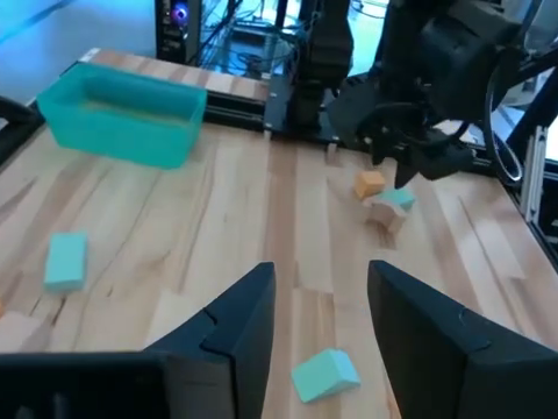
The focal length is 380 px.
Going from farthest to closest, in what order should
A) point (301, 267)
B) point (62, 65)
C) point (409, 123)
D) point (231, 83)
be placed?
1. point (62, 65)
2. point (231, 83)
3. point (301, 267)
4. point (409, 123)

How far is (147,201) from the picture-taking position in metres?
0.455

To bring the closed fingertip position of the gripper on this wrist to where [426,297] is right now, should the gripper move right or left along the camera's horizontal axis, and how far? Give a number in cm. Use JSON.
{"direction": "right", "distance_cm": 1.9}

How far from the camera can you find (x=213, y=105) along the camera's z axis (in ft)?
2.065

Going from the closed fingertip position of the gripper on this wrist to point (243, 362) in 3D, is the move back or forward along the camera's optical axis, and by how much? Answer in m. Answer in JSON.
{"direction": "back", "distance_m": 0.043}

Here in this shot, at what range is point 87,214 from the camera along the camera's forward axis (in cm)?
42.4

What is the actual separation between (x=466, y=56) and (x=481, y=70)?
0.017 metres

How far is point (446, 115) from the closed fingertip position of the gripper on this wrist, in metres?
0.244

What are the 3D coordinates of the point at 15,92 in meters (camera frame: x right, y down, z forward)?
(-1.406, -0.624, 2.028)

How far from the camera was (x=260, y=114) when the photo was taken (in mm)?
637

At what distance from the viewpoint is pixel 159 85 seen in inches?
21.68

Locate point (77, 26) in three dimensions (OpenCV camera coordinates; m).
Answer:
(-1.470, -1.335, 2.766)

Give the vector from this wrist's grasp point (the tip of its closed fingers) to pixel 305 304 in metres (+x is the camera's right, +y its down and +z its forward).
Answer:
(0.015, 0.078, 0.281)

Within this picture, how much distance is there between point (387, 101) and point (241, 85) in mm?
405

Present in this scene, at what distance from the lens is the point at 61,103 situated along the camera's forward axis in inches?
20.02

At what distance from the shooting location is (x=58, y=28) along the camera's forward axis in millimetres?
2694

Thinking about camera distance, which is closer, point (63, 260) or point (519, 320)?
point (63, 260)

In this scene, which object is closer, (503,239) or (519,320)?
(519,320)

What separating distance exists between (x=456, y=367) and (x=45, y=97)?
1.778 feet

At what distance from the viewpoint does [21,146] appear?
486 mm

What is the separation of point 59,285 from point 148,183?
0.568ft

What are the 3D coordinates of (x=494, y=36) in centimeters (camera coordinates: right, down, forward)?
(15.3, -12.3, 26.3)

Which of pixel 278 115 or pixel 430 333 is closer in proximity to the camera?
pixel 430 333

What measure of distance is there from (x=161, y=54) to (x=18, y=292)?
2.338 meters

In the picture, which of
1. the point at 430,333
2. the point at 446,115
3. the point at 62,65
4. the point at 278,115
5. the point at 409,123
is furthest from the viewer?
the point at 62,65

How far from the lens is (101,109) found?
578 mm

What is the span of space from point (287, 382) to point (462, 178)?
0.477 m
